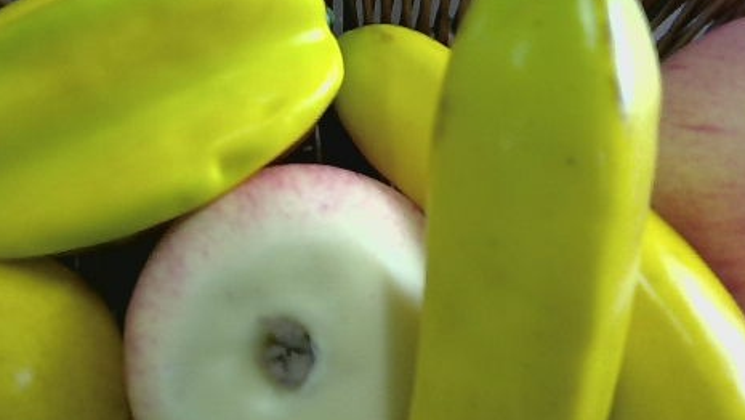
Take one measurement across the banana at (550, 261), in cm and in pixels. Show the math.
True span ~ 2.6 cm
Edges: (428, 240), (635, 277)
Span in the image = sqrt((635 - 428)**2 + (277 - 240)**2) = 210 px
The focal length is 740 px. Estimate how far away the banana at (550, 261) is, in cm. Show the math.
Distance = focal length * true span / span in the image = 740 * 2.6 / 210 = 9.2 cm
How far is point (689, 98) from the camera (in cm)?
15.5
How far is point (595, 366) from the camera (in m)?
0.095
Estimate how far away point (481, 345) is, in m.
0.098
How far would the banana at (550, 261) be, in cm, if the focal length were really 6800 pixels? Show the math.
Distance = focal length * true span / span in the image = 6800 * 2.6 / 210 = 84.2 cm
